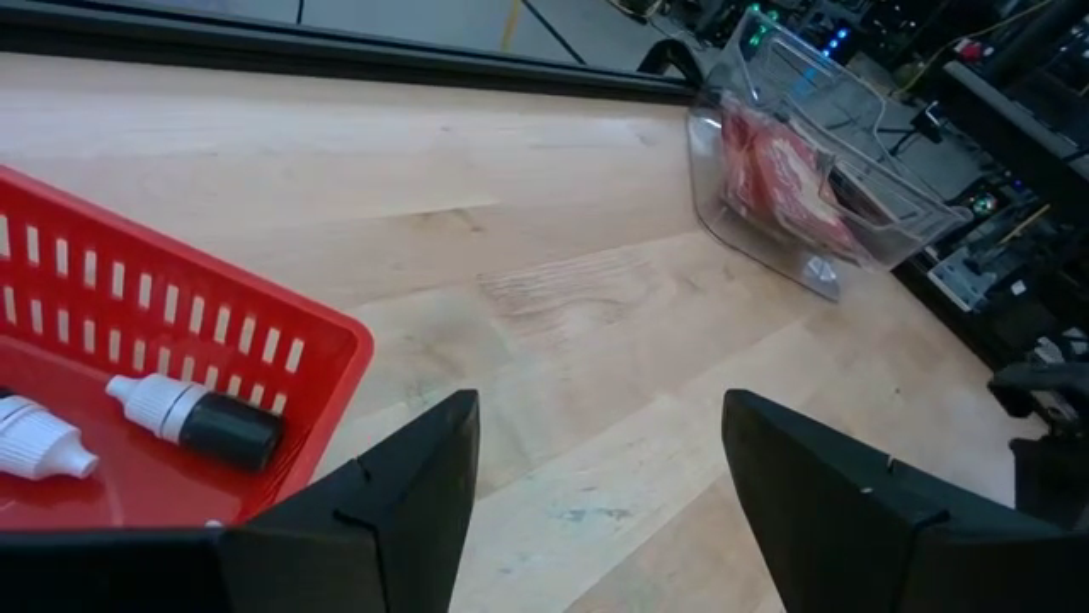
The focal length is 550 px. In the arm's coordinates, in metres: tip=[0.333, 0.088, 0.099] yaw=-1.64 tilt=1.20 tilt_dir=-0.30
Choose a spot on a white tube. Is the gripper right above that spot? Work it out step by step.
White tube: at (34, 446)
Spot straight below the gripper: (417, 579)
Error right in the picture ≈ -0.106 m
Error up in the picture ≈ 0.009 m
Picture right, in the arm's axes = (cos(yaw), sin(yaw)) = (cos(-1.64), sin(-1.64)) = (-0.069, -0.998)
Picture up, in the arm's axes = (-sin(yaw), cos(yaw)) = (0.998, -0.069)
Move = error right × picture right + error up × picture up = -0.106 × (-0.069, -0.998) + 0.009 × (0.998, -0.069) = (0.016, 0.105) m
Target = tip + move = (0.333, 0.088) + (0.016, 0.105) = (0.349, 0.193) m
Length of the move = √(0.016² + 0.105²) = 0.106 m
Lined up (within 0.02 m)? 0.106 ≥ 0.02, so no
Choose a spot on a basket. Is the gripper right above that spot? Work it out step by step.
Basket: at (153, 368)
Spot straight below the gripper: (417, 579)
Error right in the picture ≈ -0.094 m
Error up in the picture ≈ 0.041 m
Picture right, in the arm's axes = (cos(yaw), sin(yaw)) = (cos(-1.64), sin(-1.64)) = (-0.069, -0.998)
Picture up, in the arm's axes = (-sin(yaw), cos(yaw)) = (0.998, -0.069)
Move = error right × picture right + error up × picture up = -0.094 × (-0.069, -0.998) + 0.041 × (0.998, -0.069) = (0.047, 0.091) m
Target = tip + move = (0.333, 0.088) + (0.047, 0.091) = (0.380, 0.179) m
Length of the move = √(0.047² + 0.091²) = 0.102 m
Lined up (within 0.02 m)? 0.102 ≥ 0.02, so no
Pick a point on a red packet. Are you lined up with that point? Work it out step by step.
Red packet: at (775, 171)
Spot straight below the gripper: (417, 579)
Error right in the picture ≈ 0.218 m
Error up in the picture ≈ 0.328 m
Picture right, in the arm's axes = (cos(yaw), sin(yaw)) = (cos(-1.64), sin(-1.64)) = (-0.069, -0.998)
Picture up, in the arm's axes = (-sin(yaw), cos(yaw)) = (0.998, -0.069)
Move = error right × picture right + error up × picture up = 0.218 × (-0.069, -0.998) + 0.328 × (0.998, -0.069) = (0.312, -0.240) m
Target = tip + move = (0.333, 0.088) + (0.312, -0.240) = (0.645, -0.152) m
Length of the move = √(0.312² + (-0.240)²) = 0.394 m
Lined up (within 0.02 m)? 0.394 ≥ 0.02, so no
